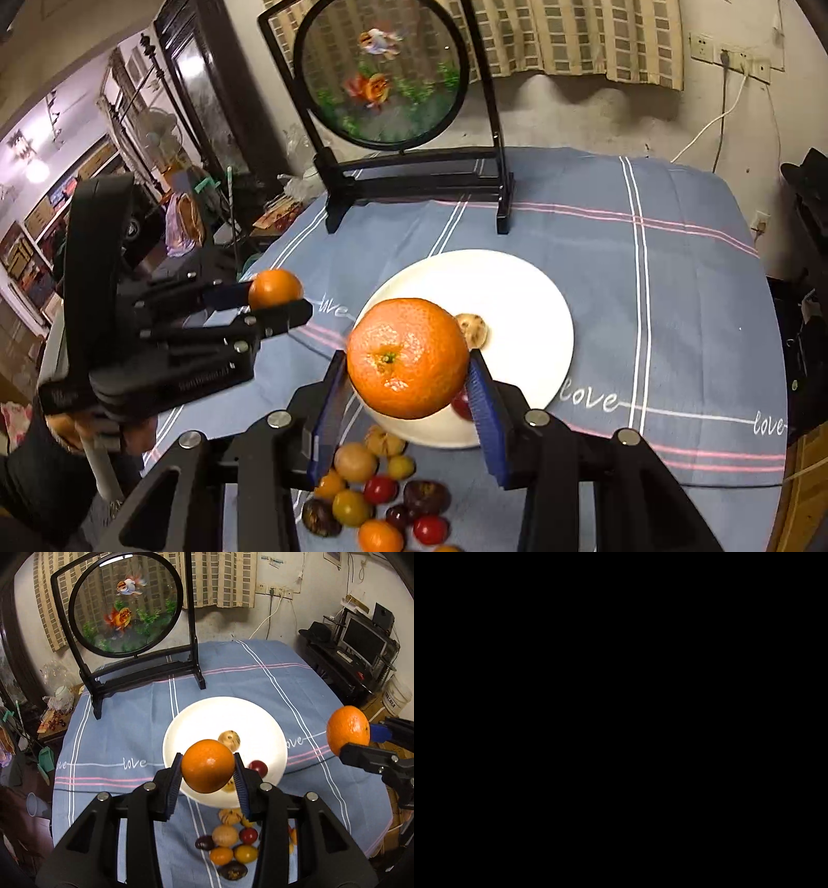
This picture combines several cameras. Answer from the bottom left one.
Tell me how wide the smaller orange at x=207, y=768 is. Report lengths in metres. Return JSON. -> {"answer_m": 0.035}
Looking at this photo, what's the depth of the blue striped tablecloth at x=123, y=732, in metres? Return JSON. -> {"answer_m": 0.364}
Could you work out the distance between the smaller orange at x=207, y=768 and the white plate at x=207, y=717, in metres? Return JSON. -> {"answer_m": 0.284}
